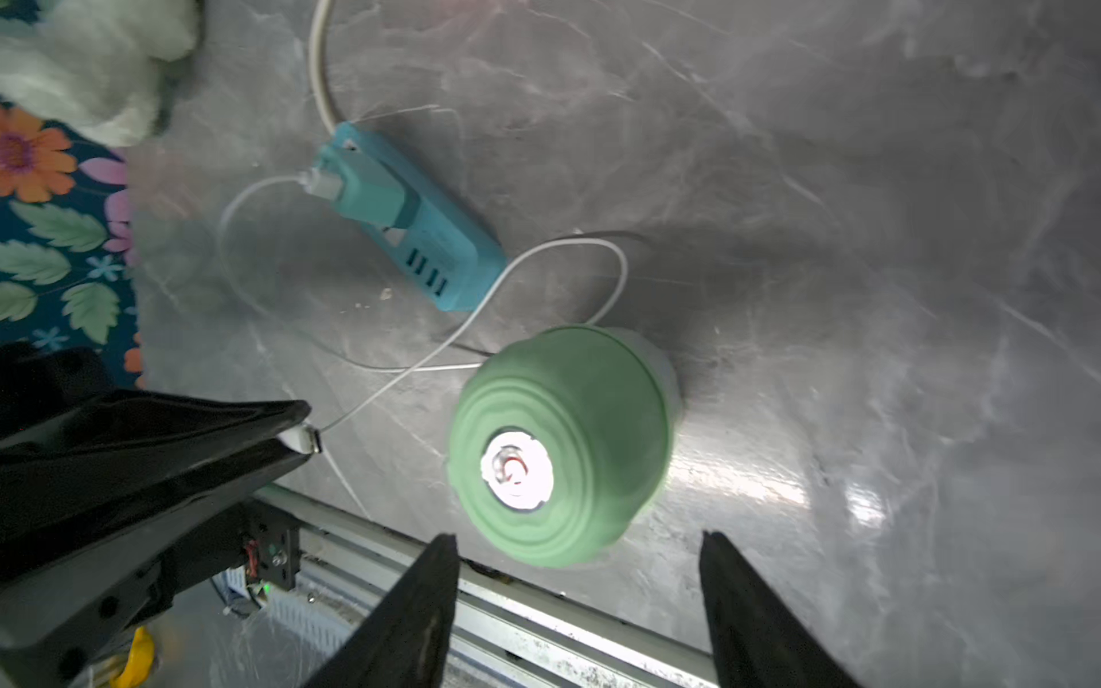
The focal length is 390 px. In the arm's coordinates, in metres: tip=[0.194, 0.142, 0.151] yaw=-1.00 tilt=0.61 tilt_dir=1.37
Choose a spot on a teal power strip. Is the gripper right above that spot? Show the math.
Teal power strip: at (410, 227)
Going straight down, the gripper lands at: (628, 484)
Offset right in the picture ~ -0.179 m
Offset up in the picture ~ 0.111 m
Picture right, in the arm's axes = (cos(yaw), sin(yaw)) = (cos(-1.00), sin(-1.00)) = (0.540, -0.841)
Picture up, in the arm's axes = (-sin(yaw), cos(yaw)) = (0.841, 0.540)
Move = offset right * picture right + offset up * picture up = -0.179 * (0.540, -0.841) + 0.111 * (0.841, 0.540) = (-0.003, 0.210) m
Target = tip + move = (0.194, 0.142) + (-0.003, 0.210) = (0.191, 0.352) m
Length of the move = sqrt((-0.003)**2 + 0.210**2) = 0.210 m
Lined up (within 0.02 m)? 0.210 >= 0.02, so no
